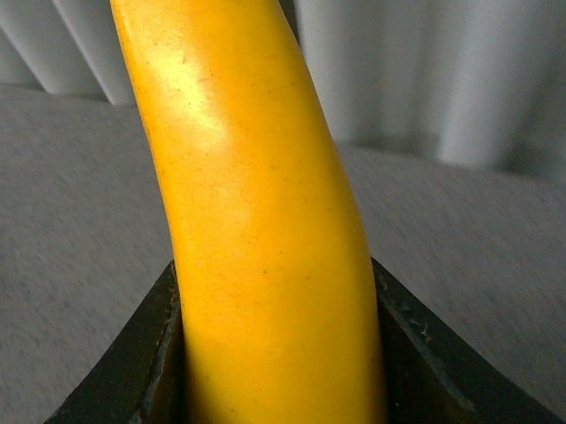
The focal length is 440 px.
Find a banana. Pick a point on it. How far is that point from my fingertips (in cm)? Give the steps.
Where the fingertips would meet: pixel (252, 267), depth: about 10.0 cm
Banana: pixel (241, 185), depth: about 7.1 cm
Ahead = object depth - fingertip depth = 7.1 - 10.0 = -2.9 cm
Right of the fingertips: about -0.4 cm
Down from the fingertips: about -2.0 cm
Distance = sqrt(ahead^2 + right^2 + down^2) = sqrt((-2.9)^2 + (-0.4)^2 + (-2.0)^2) = 3.5 cm
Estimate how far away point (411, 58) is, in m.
0.342
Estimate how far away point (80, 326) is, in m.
0.353
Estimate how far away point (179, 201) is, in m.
0.077
